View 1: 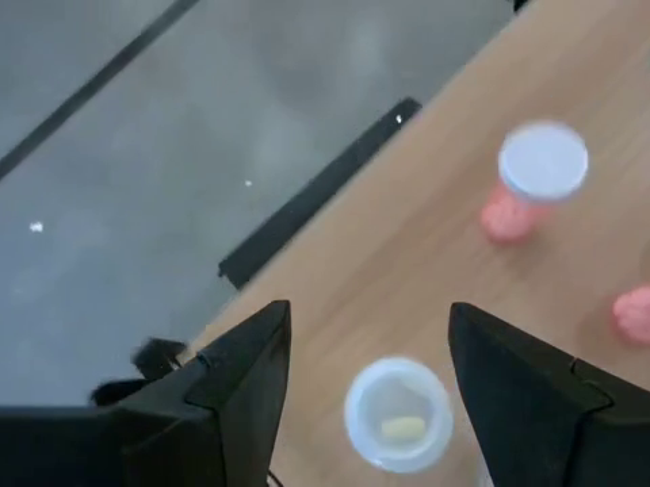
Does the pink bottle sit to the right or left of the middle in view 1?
Right.
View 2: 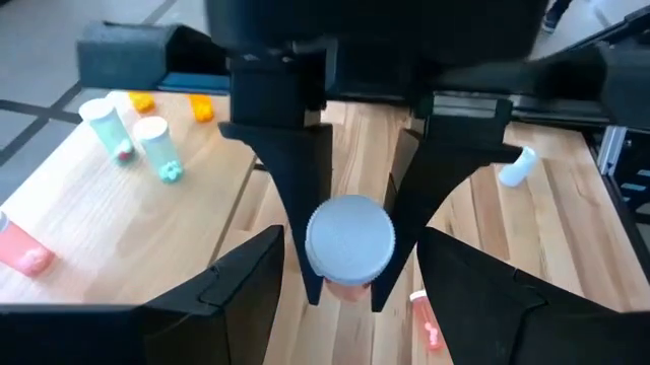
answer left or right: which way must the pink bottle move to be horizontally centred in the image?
Right.
